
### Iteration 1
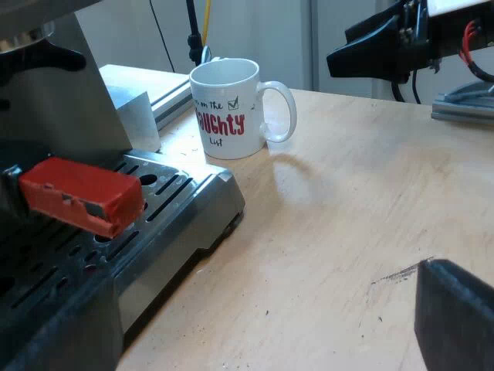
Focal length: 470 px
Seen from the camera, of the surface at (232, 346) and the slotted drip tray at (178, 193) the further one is the slotted drip tray at (178, 193).
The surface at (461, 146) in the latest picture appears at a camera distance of 0.53 m.
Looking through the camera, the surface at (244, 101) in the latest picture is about 0.52 m away.

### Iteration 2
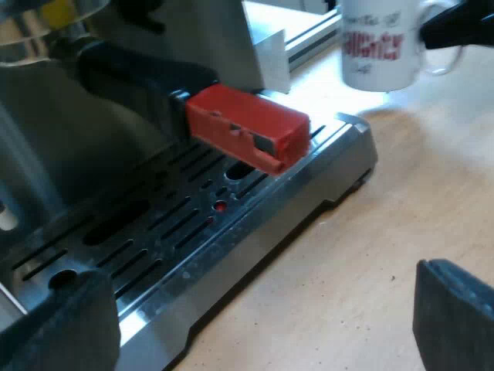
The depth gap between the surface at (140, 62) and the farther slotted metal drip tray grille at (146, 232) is 0.14 m.
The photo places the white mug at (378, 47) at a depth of 0.47 m.
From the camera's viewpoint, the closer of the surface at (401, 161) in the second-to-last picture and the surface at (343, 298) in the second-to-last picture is the surface at (343, 298) in the second-to-last picture.
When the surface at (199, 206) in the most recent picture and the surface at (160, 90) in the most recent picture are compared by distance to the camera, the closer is the surface at (160, 90) in the most recent picture.
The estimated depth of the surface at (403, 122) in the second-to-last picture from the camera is 0.59 m.
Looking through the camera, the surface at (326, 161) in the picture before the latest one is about 0.54 m away.
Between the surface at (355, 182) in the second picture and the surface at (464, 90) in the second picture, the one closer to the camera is the surface at (355, 182) in the second picture.
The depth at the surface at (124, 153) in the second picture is 0.39 m.
